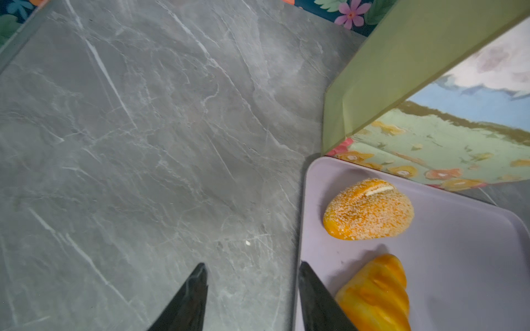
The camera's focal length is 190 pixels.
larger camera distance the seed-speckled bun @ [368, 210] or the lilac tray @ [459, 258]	lilac tray
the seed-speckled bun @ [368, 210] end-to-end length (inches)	3.8
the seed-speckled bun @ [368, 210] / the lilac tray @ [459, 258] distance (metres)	0.195
